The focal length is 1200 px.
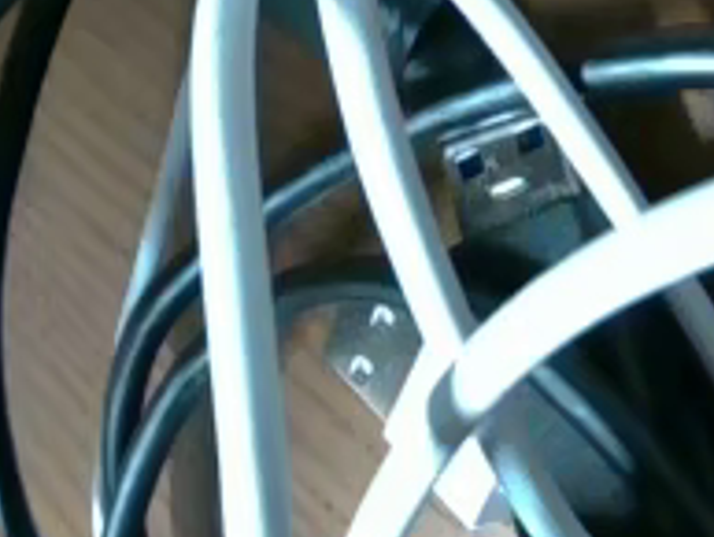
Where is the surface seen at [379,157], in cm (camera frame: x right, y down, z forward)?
(0.1, -0.8, 8.6)

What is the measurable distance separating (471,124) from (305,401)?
1.71 inches

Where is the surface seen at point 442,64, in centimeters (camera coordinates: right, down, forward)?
(0.7, -1.7, 10.3)

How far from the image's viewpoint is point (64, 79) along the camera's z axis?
6.15 inches

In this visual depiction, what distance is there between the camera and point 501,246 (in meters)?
0.099

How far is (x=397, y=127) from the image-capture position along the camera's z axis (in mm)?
86

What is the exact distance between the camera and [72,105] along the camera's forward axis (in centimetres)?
15.5

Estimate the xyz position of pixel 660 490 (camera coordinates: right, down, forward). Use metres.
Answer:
(0.022, 0.016, 0.089)

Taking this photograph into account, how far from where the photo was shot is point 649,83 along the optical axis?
93mm

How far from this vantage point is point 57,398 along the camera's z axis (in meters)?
0.165

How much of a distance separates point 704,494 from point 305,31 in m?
0.060

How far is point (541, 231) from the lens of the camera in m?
0.097

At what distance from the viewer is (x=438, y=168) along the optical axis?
0.342 feet

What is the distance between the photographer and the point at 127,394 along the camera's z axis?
13.0 centimetres
